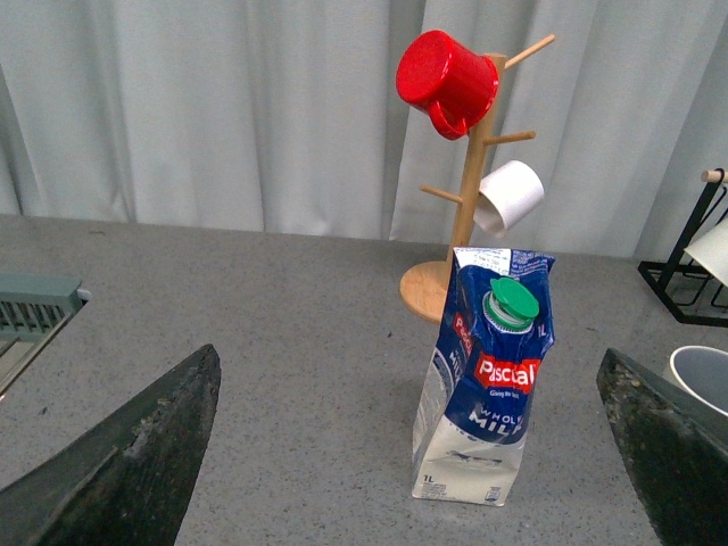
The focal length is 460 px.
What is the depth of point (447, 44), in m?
0.384
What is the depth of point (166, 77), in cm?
59.3
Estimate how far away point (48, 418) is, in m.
0.404
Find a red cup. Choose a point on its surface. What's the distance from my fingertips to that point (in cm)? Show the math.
Where the fingertips would meet: pixel (409, 362), depth ~ 10.2 cm
Red cup: pixel (448, 82), depth ~ 39.0 cm
Forward = object depth - fingertip depth = 39.0 - 10.2 = 28.8 cm
Right of the fingertips ~ 6.4 cm
Down from the fingertips ~ -18.9 cm
Distance = sqrt(forward**2 + right**2 + down**2) = sqrt(28.8**2 + 6.4**2 + (-18.9)**2) = 35.0 cm
